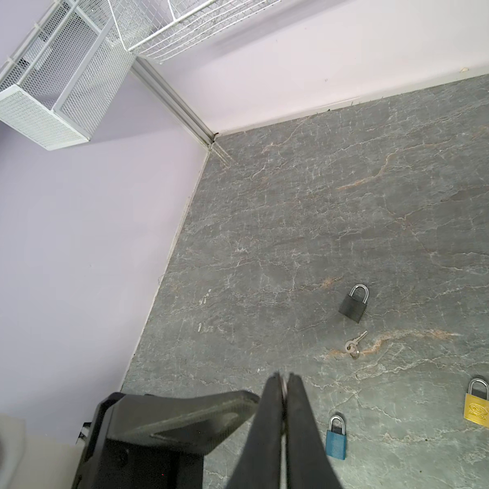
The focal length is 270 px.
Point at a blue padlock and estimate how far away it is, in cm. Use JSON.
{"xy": [336, 438], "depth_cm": 34.7}
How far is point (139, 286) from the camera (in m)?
0.65
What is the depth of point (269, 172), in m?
0.62
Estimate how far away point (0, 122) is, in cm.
46.3
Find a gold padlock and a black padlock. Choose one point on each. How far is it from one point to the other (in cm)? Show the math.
Gold padlock: at (479, 406), depth ≈ 29.5 cm
Black padlock: at (353, 306), depth ≈ 40.0 cm
Offset across the image ≈ 13.1 cm
Depth offset = 40.0 - 29.5 = 10.5 cm
Total distance = √(offset across the image² + depth offset²) = √(13.1² + 10.5²) = 16.8 cm
